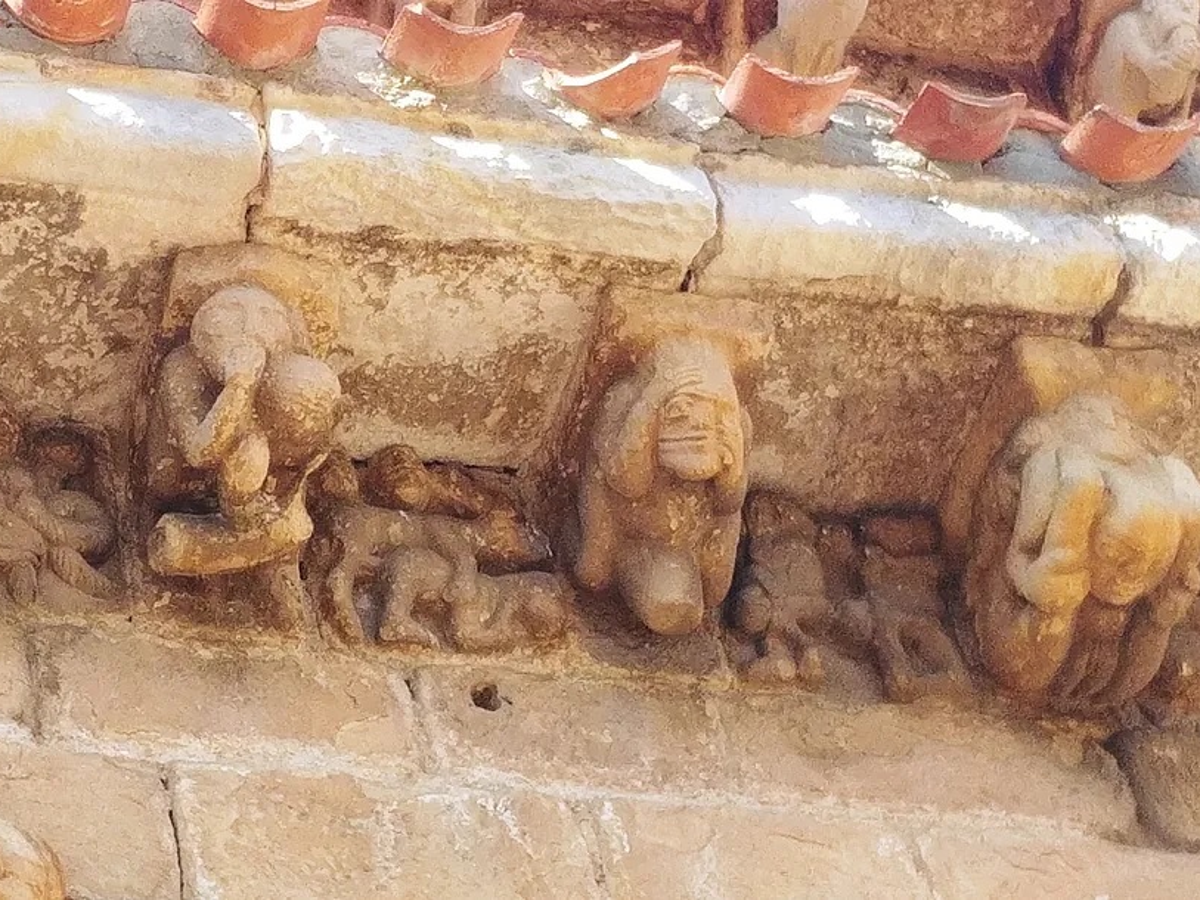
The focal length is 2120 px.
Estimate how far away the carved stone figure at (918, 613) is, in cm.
389.8
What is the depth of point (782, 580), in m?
3.877
